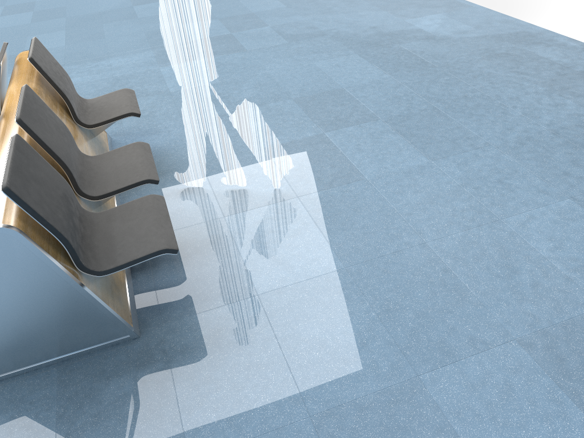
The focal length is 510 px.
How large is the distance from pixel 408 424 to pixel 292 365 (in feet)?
1.78

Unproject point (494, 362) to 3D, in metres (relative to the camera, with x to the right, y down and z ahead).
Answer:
(0.87, 0.61, 2.17)

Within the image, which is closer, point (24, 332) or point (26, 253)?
point (26, 253)

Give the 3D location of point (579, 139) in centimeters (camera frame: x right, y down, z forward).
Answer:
(204, -56, 358)

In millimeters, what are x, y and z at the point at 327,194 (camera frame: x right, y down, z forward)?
(227, -161, 3277)

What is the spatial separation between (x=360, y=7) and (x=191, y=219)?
476 centimetres

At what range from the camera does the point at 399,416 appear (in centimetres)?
200

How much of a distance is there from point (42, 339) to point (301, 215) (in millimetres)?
1561

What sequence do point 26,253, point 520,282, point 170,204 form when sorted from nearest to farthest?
1. point 26,253
2. point 520,282
3. point 170,204

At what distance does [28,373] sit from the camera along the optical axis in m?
2.31

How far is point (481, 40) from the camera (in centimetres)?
533

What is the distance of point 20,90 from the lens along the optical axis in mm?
2715

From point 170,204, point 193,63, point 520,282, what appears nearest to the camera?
point 520,282

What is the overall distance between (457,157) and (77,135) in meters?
2.57

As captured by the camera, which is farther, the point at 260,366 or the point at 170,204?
the point at 170,204

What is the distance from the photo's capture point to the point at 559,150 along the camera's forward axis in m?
3.48

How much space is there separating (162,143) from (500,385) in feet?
9.83

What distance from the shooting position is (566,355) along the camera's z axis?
217cm

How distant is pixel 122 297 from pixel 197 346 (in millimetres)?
472

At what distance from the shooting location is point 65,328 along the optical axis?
226 cm

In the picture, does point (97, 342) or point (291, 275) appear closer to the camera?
point (97, 342)

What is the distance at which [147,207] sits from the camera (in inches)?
102

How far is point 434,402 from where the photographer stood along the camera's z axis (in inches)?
80.2
